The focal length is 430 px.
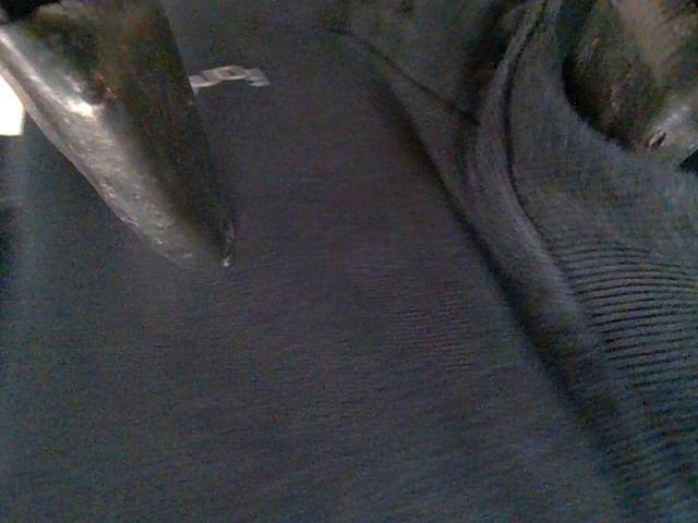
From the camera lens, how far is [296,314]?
8.5cm

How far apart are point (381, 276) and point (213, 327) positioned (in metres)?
0.04

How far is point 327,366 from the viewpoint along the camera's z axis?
0.08m

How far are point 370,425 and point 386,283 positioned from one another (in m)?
0.03

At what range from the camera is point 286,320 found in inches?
3.33

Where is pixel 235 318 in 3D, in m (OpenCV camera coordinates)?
(-0.023, 0.010, 0.086)

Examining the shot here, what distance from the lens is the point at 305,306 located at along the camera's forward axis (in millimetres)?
86

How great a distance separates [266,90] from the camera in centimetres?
12.6

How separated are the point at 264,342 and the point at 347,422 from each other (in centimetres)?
2.2

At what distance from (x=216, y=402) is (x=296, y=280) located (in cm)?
2.8

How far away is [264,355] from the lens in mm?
81

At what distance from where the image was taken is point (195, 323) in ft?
0.28

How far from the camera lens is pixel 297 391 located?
77 millimetres

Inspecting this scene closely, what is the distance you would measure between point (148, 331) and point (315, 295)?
0.113 ft

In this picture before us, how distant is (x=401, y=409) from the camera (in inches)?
3.20

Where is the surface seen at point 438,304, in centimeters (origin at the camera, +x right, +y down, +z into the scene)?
(1.8, 0.7, 8.4)

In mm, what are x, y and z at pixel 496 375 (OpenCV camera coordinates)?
(28, 20, 81)
